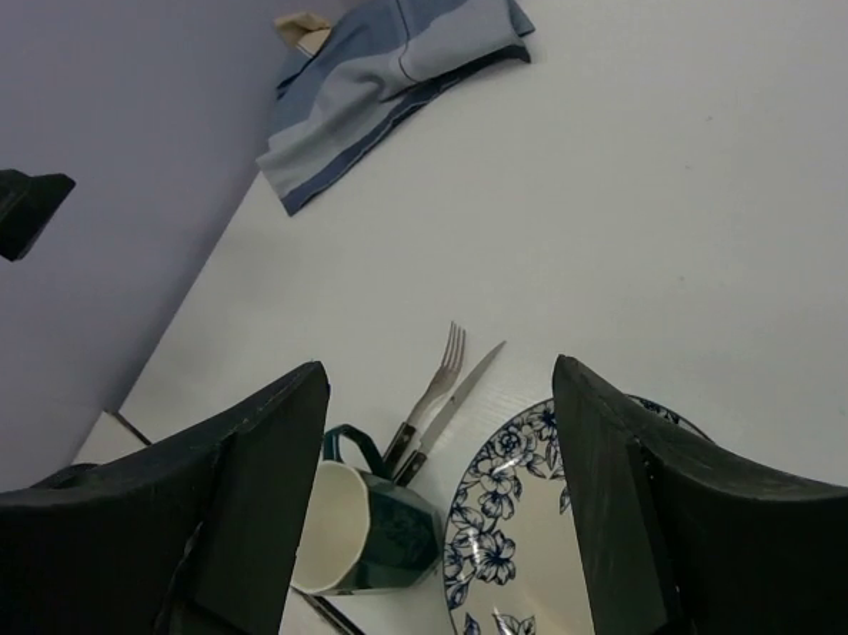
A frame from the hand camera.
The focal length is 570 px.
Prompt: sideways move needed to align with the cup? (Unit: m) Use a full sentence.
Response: Seen from the wrist camera, the cup is offset from the fingertips by 0.049 meters left.

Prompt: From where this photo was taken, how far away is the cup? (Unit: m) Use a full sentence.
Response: The cup sits 0.355 meters from the camera.

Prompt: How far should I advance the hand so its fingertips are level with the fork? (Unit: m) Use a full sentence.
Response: The forward offset of the fork from the gripper's fingertips along the approach axis is 0.199 meters.

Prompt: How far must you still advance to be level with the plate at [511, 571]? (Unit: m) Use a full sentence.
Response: The along-axis distance from the fingertips to the plate works out to 0.024 meters.

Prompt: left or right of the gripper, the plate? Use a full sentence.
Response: With respect to the fingers, the plate is located on the right.

